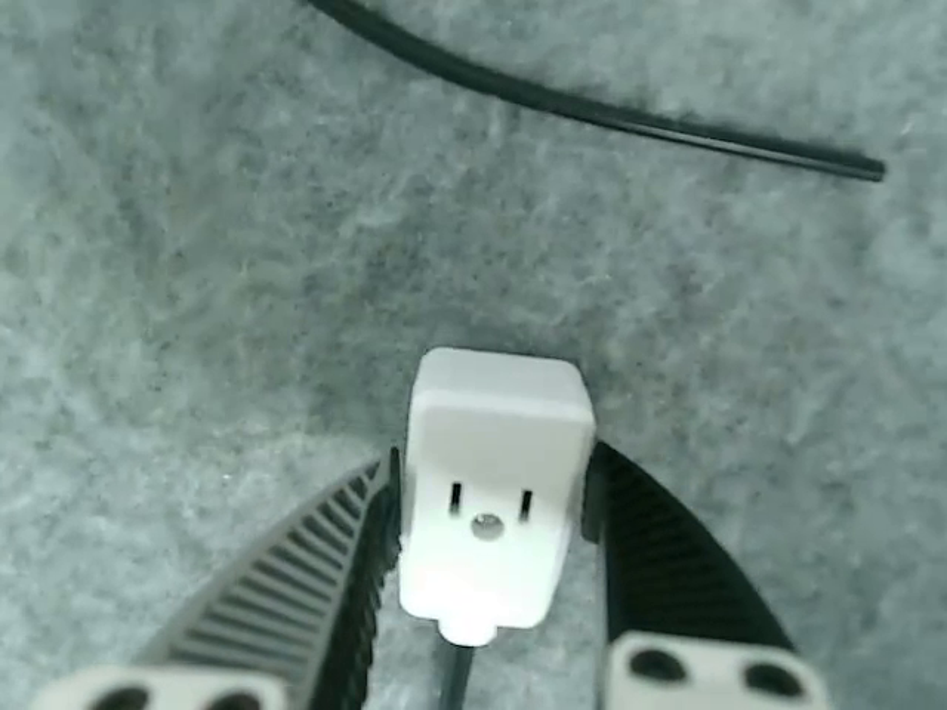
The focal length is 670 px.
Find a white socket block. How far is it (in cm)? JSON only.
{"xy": [500, 425], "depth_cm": 10.6}
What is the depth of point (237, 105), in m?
0.113
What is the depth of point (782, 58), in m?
0.108
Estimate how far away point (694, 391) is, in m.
0.127
